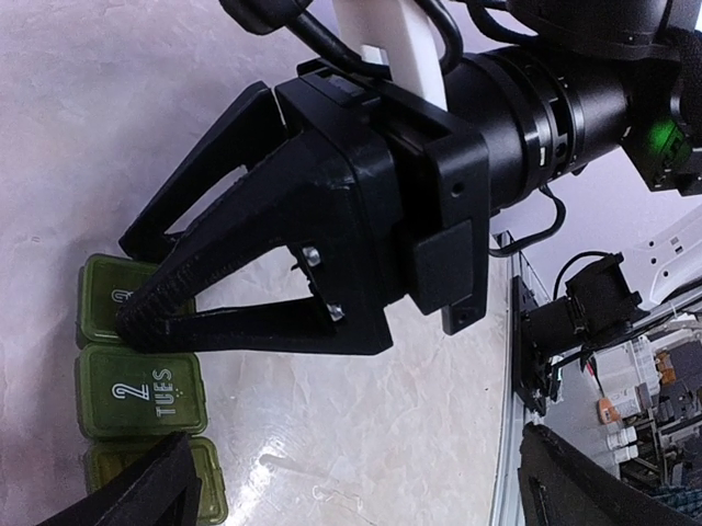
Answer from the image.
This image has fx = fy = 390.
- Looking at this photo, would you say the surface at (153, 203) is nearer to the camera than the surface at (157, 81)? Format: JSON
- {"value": true}
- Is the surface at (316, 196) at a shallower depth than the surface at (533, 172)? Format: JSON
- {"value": true}
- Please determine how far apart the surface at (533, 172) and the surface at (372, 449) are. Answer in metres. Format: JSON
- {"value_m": 0.155}
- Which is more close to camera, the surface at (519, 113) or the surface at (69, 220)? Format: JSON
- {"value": "surface at (519, 113)"}
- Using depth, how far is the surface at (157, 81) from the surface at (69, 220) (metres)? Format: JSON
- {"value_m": 0.109}
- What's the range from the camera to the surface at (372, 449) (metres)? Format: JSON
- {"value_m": 0.187}
